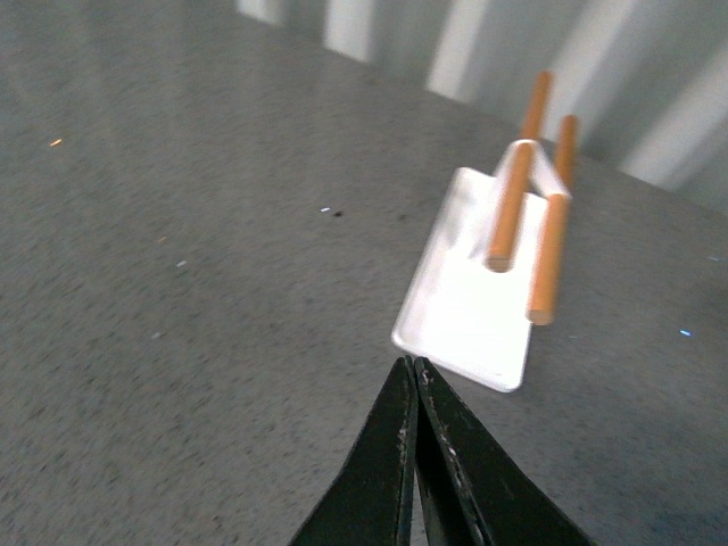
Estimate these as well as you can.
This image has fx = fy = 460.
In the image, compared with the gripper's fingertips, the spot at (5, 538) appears lower.
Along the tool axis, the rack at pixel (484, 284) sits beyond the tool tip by 28.2 centimeters.
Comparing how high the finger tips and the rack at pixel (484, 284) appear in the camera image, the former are lower.
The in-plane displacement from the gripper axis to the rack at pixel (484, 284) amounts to 10.2 centimeters to the right and 14.4 centimeters down.
